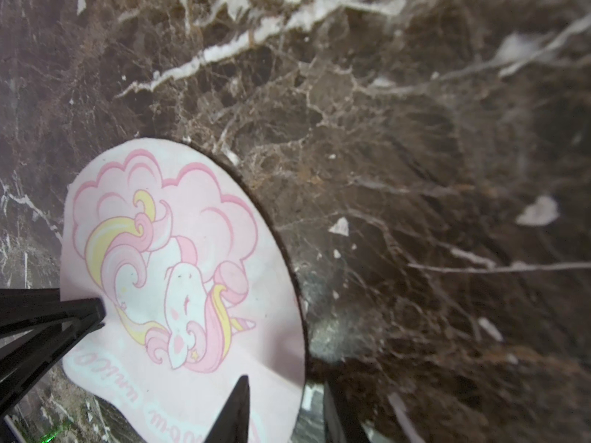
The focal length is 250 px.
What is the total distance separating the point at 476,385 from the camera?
78mm

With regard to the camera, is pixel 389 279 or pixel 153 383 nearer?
pixel 389 279

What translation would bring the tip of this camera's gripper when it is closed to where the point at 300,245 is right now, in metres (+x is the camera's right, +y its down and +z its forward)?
(0.001, -0.043, 0.003)

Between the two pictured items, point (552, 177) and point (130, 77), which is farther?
point (130, 77)

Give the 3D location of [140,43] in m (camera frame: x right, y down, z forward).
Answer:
(-0.078, -0.083, 0.121)

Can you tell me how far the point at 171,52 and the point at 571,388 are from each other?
17.9 centimetres

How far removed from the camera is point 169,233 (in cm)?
12.4

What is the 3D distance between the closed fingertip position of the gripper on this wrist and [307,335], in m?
0.01

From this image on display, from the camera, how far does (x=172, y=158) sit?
119 mm

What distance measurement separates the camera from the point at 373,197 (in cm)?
8.4

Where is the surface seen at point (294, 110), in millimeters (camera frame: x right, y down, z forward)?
(-1, -38, 92)

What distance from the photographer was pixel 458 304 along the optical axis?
77mm

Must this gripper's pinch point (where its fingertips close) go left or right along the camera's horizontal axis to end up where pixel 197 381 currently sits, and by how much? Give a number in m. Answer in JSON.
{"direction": "left", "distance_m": 0.053}

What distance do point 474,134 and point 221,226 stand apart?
0.10 meters

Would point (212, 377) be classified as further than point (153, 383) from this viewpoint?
No

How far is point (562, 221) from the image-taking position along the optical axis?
6.6 centimetres

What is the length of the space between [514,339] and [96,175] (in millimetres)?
205

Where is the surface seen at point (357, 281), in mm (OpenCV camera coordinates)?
(22, 20, 89)

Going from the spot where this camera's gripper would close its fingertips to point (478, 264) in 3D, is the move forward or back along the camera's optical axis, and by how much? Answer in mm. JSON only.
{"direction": "back", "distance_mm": 20}

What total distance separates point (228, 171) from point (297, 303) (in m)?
0.06

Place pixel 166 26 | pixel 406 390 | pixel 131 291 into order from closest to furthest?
pixel 406 390, pixel 166 26, pixel 131 291

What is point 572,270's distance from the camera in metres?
0.07

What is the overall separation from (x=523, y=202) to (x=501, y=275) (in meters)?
0.02

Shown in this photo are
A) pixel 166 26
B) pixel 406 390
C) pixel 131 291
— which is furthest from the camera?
pixel 131 291

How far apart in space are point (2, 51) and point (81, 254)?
0.17m

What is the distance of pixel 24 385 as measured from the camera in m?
0.12

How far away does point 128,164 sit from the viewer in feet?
0.43
